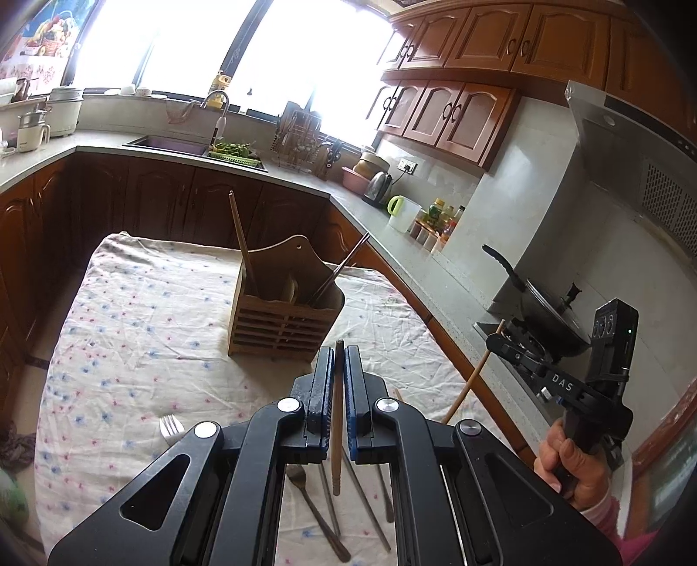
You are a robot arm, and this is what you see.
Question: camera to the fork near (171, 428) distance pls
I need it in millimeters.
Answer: Depth: 235 millimeters.

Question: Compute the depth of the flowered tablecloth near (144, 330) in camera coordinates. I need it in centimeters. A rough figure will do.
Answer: It's roughly 33 centimeters from the lens.

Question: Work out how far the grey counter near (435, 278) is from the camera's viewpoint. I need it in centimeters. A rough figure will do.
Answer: Estimated at 92 centimeters.

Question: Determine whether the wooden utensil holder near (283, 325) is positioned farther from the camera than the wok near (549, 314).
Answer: No.

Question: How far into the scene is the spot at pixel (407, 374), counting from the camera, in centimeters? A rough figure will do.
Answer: Its depth is about 51 centimeters.

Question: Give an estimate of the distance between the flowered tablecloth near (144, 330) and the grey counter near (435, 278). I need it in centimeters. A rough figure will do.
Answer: Close to 88 centimeters.

